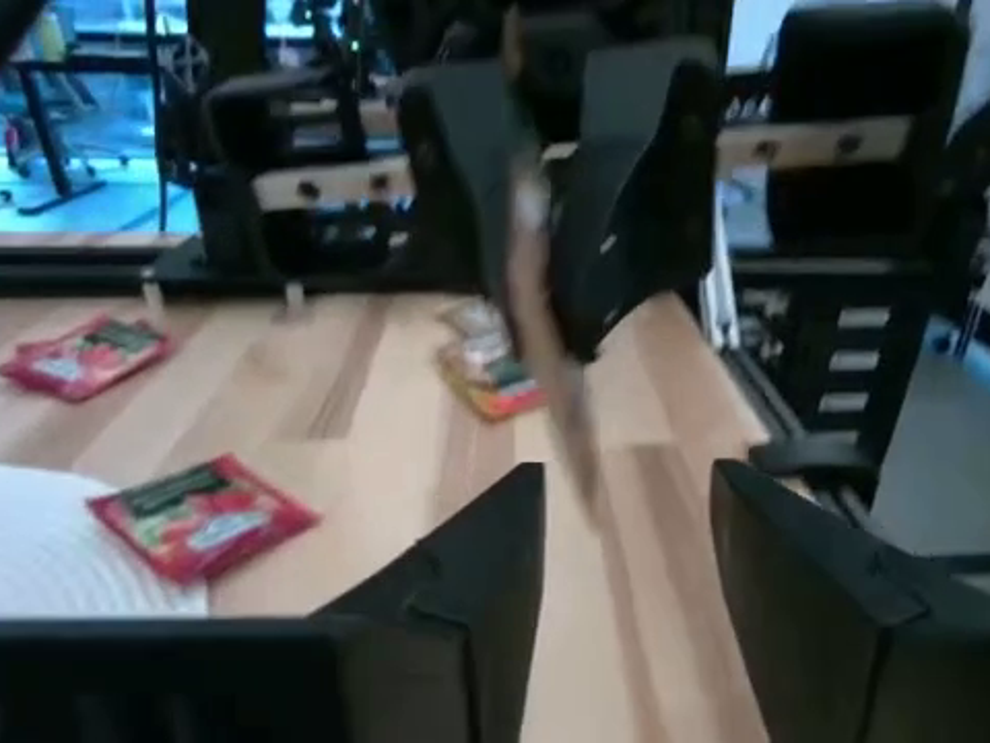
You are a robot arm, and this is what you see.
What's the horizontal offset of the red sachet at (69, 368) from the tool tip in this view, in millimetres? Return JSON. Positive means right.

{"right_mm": -317}

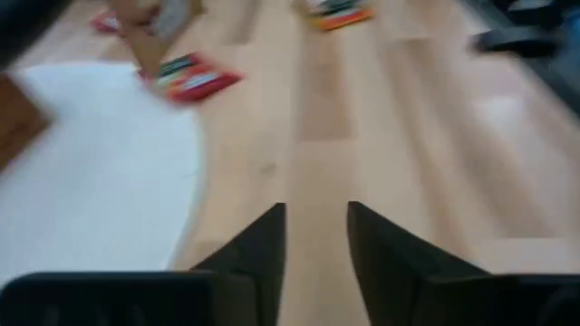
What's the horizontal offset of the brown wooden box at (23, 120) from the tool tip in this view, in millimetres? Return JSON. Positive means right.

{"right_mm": -222}

